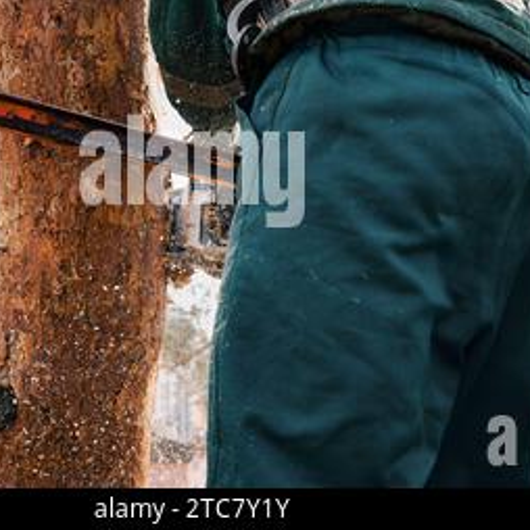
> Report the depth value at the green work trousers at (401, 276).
It's about 93.5 centimeters away.
